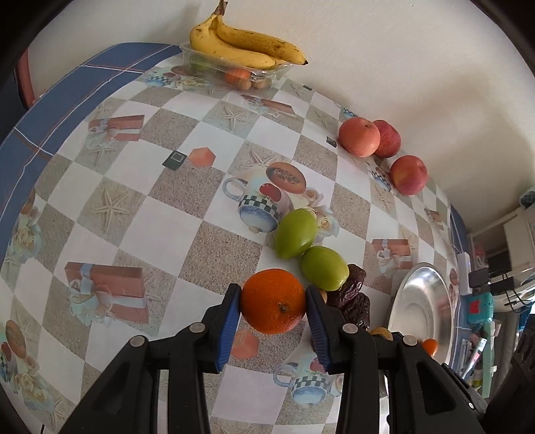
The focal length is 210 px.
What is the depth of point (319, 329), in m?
0.081
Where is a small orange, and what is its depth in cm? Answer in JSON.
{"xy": [274, 302], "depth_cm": 10.4}
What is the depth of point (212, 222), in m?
0.198
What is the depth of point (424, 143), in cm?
37.2
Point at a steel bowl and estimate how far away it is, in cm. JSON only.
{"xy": [420, 312], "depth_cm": 26.5}
